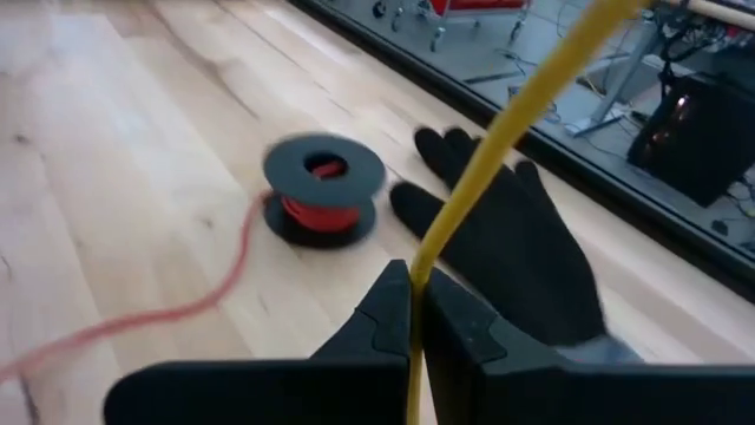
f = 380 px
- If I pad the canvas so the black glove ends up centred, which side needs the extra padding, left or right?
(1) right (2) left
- 1
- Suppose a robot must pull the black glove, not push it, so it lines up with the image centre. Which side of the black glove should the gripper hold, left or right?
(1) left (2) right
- 1
